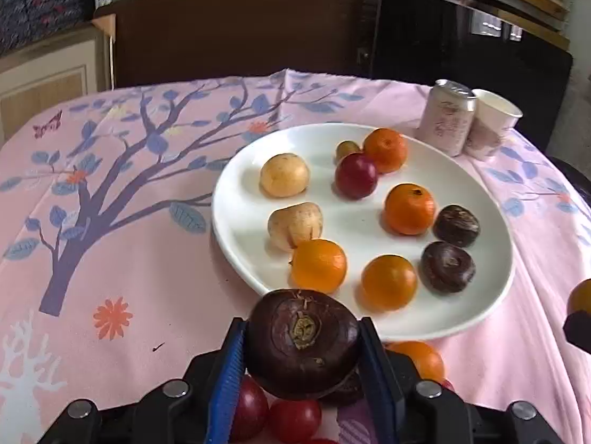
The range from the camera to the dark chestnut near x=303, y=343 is 106 mm.
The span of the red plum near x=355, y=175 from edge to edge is 41 mm.
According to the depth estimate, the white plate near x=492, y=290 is 210 mm from the camera.
